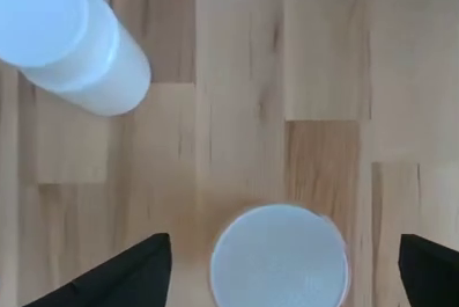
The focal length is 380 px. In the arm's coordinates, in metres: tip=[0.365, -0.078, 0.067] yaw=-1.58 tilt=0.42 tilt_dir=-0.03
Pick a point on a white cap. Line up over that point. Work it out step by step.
White cap: at (278, 263)
Spot straight below the gripper: (288, 245)
Error right in the picture ≈ -0.003 m
Error up in the picture ≈ -0.006 m
Picture right, in the arm's axes = (cos(yaw), sin(yaw)) = (cos(-1.58), sin(-1.58)) = (-0.009, -1.000)
Picture up, in the arm's axes = (-sin(yaw), cos(yaw)) = (1.000, -0.009)
Move = error right × picture right + error up × picture up = -0.003 × (-0.009, -1.000) + (-0.006) × (1.000, -0.009) = (-0.006, 0.003) m
New position = tip + move = (0.365, -0.078) + (-0.006, 0.003) = (0.359, -0.075) m
Distance to move = √((-0.006)² + 0.003²) = 0.007 m
Lined up before the move (within 0.02 m)? 0.007 < 0.02, so yes
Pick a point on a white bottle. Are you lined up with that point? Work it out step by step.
White bottle: at (46, 26)
Spot straight below the gripper: (288, 245)
Error right in the picture ≈ -0.073 m
Error up in the picture ≈ 0.065 m
Picture right, in the arm's axes = (cos(yaw), sin(yaw)) = (cos(-1.58), sin(-1.58)) = (-0.009, -1.000)
Picture up, in the arm's axes = (-sin(yaw), cos(yaw)) = (1.000, -0.009)
Move = error right × picture right + error up × picture up = -0.073 × (-0.009, -1.000) + 0.065 × (1.000, -0.009) = (0.066, 0.072) m
New position = tip + move = (0.365, -0.078) + (0.066, 0.072) = (0.431, -0.006) m
Distance to move = √(0.066² + 0.072²) = 0.098 m
Lined up (within 0.02 m)? 0.098 ≥ 0.02, so no
